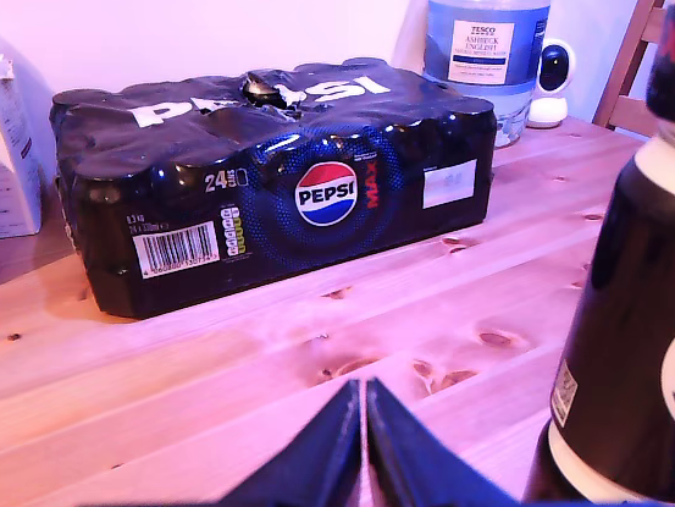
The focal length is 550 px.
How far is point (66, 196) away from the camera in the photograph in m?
0.431

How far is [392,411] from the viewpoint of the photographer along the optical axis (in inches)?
4.28

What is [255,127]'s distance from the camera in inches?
18.41

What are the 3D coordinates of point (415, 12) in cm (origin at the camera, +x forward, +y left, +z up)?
(75.6, -10.5, 32.2)

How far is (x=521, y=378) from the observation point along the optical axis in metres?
0.385

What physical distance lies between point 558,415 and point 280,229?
30.8 cm

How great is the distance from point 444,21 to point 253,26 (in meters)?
0.234

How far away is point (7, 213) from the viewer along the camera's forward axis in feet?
1.775

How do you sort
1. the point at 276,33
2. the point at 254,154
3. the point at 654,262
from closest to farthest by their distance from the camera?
the point at 654,262 < the point at 254,154 < the point at 276,33

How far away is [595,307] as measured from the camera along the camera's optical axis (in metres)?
0.170

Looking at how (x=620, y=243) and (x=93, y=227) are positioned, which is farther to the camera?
(x=93, y=227)

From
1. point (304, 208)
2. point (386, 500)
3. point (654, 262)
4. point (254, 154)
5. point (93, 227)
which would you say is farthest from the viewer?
point (304, 208)

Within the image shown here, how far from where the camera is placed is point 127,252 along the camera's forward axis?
0.413 metres

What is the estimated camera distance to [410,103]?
0.540m

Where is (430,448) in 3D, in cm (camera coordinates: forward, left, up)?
(9.4, -1.6, -3.4)

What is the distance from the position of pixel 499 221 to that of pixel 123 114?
0.382 metres

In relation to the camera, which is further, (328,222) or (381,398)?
(328,222)

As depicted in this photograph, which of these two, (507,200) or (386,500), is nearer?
(386,500)

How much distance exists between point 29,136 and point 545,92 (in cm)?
66.3

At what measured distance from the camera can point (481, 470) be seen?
32.0cm

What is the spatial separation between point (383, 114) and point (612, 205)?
0.365m

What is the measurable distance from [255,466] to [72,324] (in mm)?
208

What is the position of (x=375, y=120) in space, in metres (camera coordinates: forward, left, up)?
(0.494, -0.034, 0.118)
